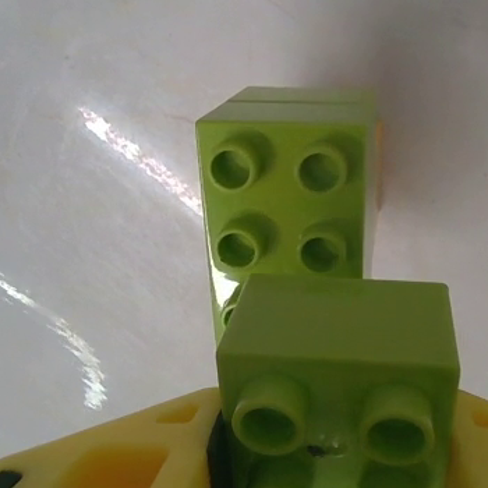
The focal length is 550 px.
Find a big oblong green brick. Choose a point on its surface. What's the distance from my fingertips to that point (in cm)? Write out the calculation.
Where the fingertips would meet: at (334, 413), depth ~ 9.4 cm
Big oblong green brick: at (339, 370), depth ~ 7.2 cm
Ahead = object depth - fingertip depth = 7.2 - 9.4 = -2.2 cm
Right of the fingertips ~ 0.0 cm
Down from the fingertips ~ -1.3 cm
Total distance = sqrt(ahead**2 + right**2 + down**2) = sqrt((-2.2)**2 + 0.0**2 + (-1.3)**2) = 2.6 cm
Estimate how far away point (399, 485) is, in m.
0.077
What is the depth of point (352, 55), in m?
0.166
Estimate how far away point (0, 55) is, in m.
0.181
